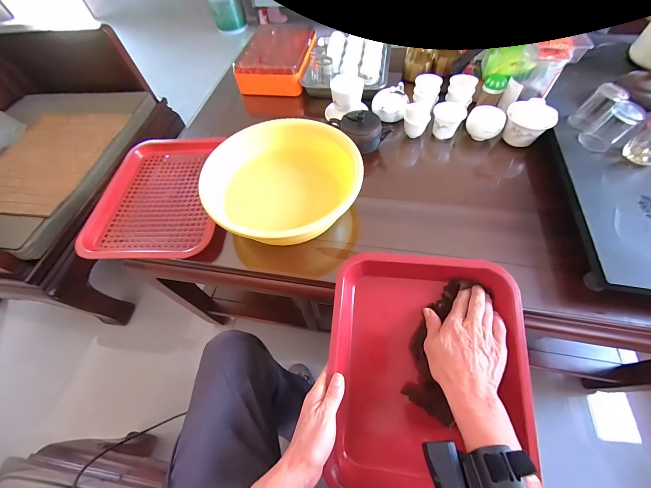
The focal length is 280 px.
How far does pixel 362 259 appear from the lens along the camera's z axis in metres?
0.444

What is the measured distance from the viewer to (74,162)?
83.3 centimetres

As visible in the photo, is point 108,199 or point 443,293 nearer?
point 443,293

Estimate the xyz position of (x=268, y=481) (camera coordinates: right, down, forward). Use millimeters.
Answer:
(-65, 271, 314)

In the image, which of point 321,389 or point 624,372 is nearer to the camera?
point 321,389

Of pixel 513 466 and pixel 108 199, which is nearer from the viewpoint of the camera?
pixel 513 466

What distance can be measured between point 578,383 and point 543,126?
0.753 metres

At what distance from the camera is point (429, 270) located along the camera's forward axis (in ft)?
1.479

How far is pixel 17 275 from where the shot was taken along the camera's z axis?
682mm

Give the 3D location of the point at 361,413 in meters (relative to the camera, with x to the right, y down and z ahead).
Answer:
(0.058, 0.272, 0.442)

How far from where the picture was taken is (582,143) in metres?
0.536

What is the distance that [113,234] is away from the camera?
53.5cm

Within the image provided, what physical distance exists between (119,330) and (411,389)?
1115 mm

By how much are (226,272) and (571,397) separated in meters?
1.038

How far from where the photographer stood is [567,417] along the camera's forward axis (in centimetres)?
80.8

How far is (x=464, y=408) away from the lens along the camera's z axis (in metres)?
0.325

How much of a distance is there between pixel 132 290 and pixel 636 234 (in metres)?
1.352

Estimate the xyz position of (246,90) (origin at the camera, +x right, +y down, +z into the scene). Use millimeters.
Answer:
(-226, -441, 789)

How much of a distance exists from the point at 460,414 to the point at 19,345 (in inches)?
58.59

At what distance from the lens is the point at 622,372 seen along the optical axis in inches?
27.82

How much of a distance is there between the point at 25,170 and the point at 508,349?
1218 millimetres

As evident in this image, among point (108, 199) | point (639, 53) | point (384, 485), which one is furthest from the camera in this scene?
point (639, 53)

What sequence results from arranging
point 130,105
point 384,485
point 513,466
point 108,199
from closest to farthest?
point 513,466 → point 384,485 → point 108,199 → point 130,105
